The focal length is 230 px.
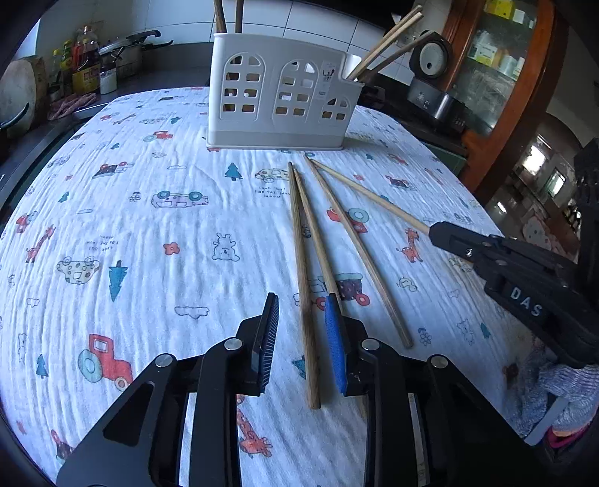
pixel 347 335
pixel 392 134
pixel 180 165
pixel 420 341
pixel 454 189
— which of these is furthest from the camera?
pixel 392 134

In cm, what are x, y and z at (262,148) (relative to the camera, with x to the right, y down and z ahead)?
(-4.9, -11.8, 27.0)

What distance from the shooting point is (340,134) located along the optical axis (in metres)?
0.30

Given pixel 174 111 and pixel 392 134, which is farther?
pixel 392 134

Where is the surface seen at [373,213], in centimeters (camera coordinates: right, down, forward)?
(7.5, -3.0, 23.5)

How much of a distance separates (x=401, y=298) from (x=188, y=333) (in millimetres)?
158

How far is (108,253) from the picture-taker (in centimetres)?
13.4

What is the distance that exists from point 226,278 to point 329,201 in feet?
0.42

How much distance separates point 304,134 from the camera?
276 mm

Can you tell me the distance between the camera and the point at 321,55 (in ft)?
0.63

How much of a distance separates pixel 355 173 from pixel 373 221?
8.8 cm

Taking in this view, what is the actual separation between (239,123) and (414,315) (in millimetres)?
269

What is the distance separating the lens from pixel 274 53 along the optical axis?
7.08 inches

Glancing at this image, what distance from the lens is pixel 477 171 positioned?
829mm

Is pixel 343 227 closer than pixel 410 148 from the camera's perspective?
Yes

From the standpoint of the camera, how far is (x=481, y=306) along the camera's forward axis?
0.612ft

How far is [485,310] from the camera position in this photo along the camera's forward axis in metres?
0.18

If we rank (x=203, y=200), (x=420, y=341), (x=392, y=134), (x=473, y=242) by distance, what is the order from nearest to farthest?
1. (x=473, y=242)
2. (x=420, y=341)
3. (x=203, y=200)
4. (x=392, y=134)

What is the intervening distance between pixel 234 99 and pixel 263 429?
0.959 ft

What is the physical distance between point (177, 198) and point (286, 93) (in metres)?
0.17

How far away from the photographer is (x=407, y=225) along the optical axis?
0.24 m

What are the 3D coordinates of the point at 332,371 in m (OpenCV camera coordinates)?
(0.019, 0.079, 0.125)

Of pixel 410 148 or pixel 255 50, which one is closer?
pixel 255 50
